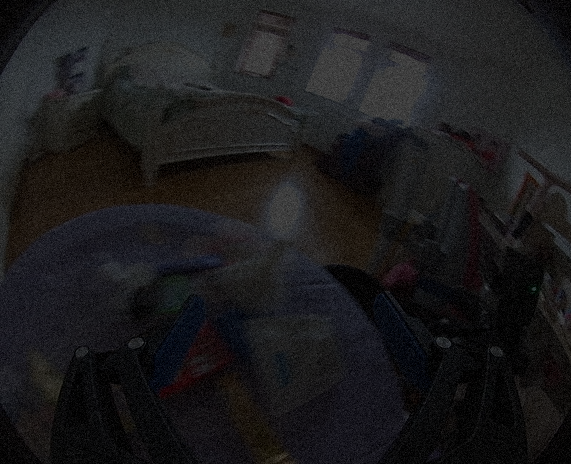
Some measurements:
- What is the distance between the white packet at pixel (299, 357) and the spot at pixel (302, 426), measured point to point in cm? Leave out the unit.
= 7.9
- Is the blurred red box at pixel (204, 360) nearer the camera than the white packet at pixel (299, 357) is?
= yep
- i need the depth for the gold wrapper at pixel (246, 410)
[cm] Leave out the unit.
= 15.4
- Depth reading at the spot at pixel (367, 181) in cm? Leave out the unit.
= 253.5
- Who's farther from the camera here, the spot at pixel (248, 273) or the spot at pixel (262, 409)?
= spot at pixel (248, 273)
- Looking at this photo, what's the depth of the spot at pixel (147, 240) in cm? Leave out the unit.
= 26.7
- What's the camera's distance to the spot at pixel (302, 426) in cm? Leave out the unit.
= 16.0
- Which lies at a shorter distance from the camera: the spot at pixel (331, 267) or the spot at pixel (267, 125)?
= spot at pixel (331, 267)
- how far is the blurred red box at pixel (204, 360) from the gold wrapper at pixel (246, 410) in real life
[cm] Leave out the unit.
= 6.3
